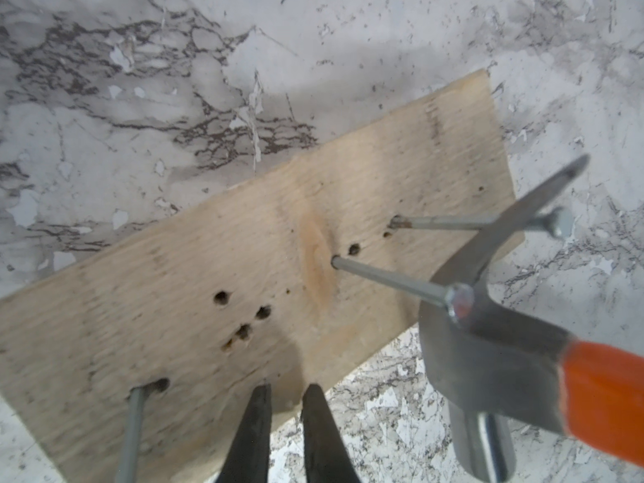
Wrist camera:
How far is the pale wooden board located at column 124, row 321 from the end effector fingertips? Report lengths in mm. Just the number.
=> 55
